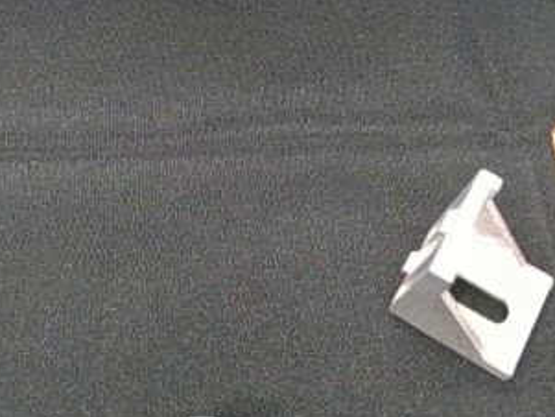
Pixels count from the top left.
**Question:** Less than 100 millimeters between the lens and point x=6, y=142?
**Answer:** no

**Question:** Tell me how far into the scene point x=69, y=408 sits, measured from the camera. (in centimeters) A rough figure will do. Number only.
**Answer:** 20

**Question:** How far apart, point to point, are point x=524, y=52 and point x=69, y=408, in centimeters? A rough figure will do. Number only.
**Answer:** 20

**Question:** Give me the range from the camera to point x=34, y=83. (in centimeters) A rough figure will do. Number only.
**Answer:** 24

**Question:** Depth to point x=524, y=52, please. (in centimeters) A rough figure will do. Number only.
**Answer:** 28

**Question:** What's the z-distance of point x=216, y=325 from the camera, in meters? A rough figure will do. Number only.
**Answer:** 0.22

